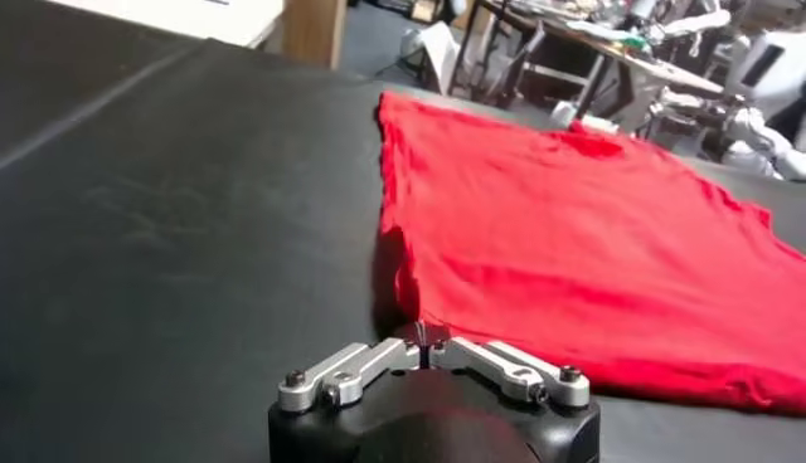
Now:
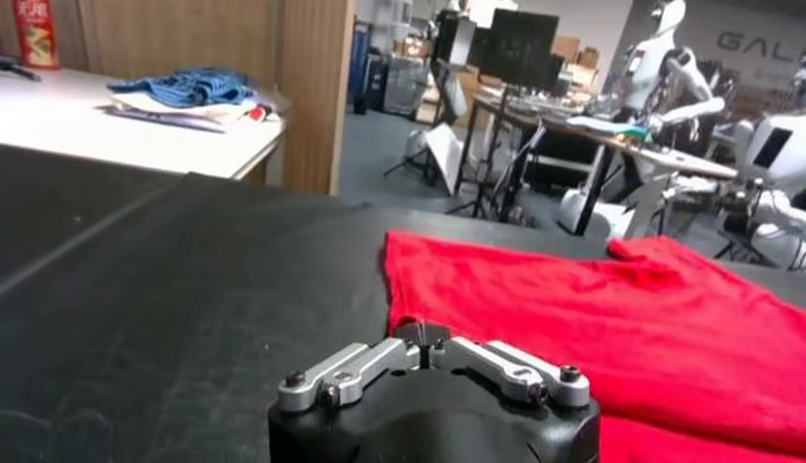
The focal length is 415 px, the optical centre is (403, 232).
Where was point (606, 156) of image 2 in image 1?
[602, 69]
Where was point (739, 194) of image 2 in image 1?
[720, 110]
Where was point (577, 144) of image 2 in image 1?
[576, 55]
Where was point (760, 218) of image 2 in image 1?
[733, 134]
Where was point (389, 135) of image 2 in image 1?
[384, 31]
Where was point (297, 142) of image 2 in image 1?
[296, 27]
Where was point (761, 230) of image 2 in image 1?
[733, 147]
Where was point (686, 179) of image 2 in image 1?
[676, 94]
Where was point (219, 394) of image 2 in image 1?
[275, 191]
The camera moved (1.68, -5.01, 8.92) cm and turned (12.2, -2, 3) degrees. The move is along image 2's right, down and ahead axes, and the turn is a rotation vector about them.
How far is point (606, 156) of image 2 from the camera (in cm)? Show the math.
In image 1: (602, 69)
Lens distortion: small
With the camera's turn undone = (602, 69) rotated by (-12.2, 2, -3) degrees = (601, 153)
Shift in x = 601 - 606 = -5 px, too small to triangulate
Estimated depth: about 223.4 cm
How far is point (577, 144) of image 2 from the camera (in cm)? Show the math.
In image 1: (576, 55)
Lens distortion: small
With the camera's turn undone = (576, 55) rotated by (-12.2, 2, -3) degrees = (574, 142)
Shift in x = 574 - 577 = -3 px, too small to triangulate
Estimated depth: about 372.6 cm
